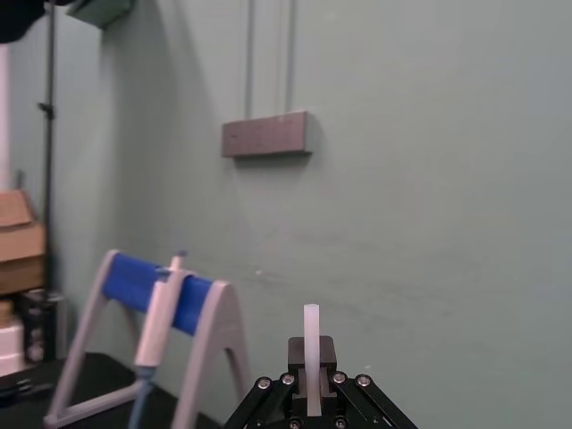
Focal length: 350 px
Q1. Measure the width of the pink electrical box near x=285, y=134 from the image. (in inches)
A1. 3.3

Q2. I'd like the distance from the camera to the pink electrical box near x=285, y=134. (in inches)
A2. 30.6

